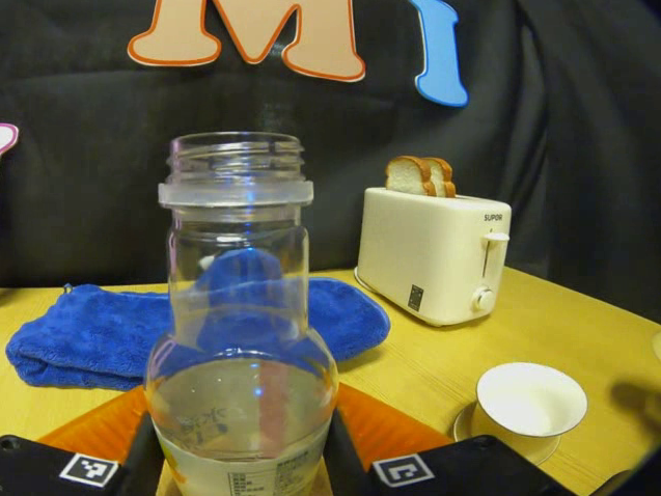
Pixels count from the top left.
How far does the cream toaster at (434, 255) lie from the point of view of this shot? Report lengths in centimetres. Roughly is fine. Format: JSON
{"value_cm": 36}

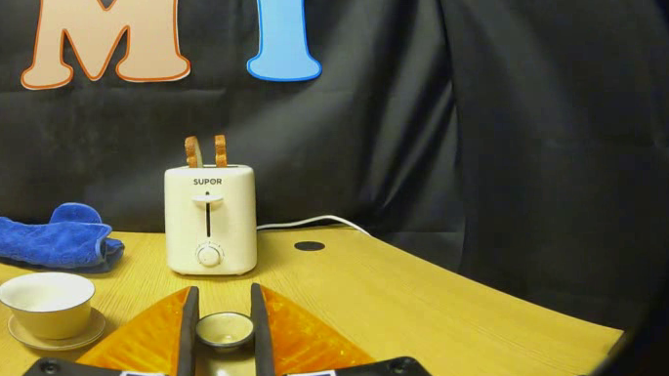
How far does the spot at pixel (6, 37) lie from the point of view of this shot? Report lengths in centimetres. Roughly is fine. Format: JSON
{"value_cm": 32}

